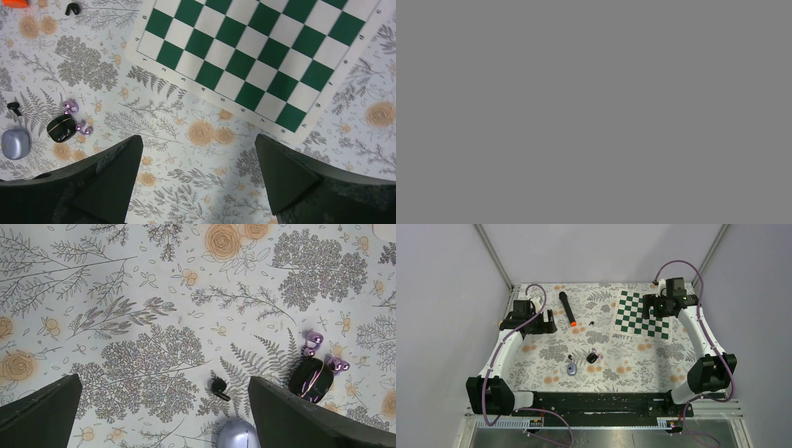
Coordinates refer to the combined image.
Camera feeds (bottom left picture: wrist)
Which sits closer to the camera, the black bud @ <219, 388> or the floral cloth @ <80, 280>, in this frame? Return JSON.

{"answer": "floral cloth"}

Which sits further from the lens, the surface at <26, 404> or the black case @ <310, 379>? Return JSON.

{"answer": "black case @ <310, 379>"}

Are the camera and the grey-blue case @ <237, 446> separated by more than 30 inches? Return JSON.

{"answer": false}

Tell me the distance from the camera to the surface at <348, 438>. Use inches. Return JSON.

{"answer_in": 2.9}

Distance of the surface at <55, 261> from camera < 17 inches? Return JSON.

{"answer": true}

